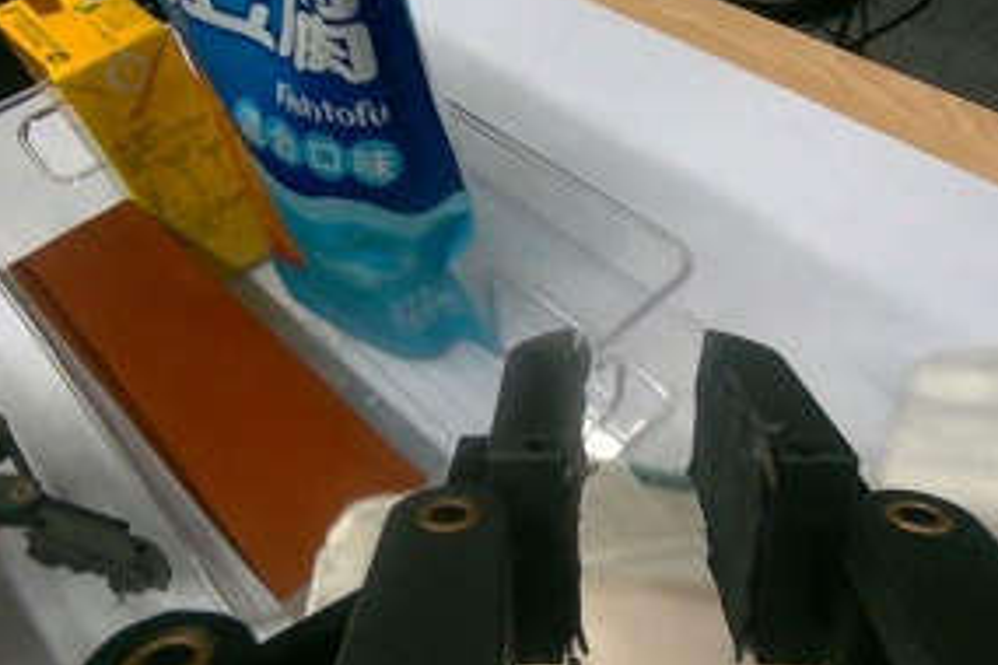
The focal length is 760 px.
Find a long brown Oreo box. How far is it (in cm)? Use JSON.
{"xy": [278, 456], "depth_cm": 21.2}
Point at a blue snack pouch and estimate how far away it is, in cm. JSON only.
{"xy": [288, 12], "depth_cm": 19.7}
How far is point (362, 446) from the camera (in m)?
0.213
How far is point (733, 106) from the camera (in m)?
0.389
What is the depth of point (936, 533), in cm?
6.9
